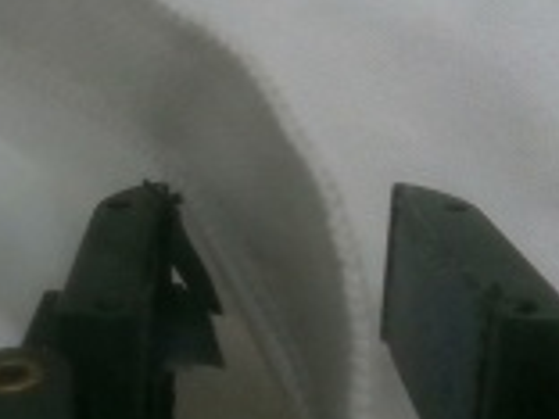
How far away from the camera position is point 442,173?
16.2cm

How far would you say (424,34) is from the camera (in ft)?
0.58

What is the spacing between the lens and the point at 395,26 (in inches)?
6.98

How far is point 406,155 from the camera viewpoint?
6.42 inches

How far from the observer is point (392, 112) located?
0.549ft

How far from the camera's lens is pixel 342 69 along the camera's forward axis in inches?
6.66
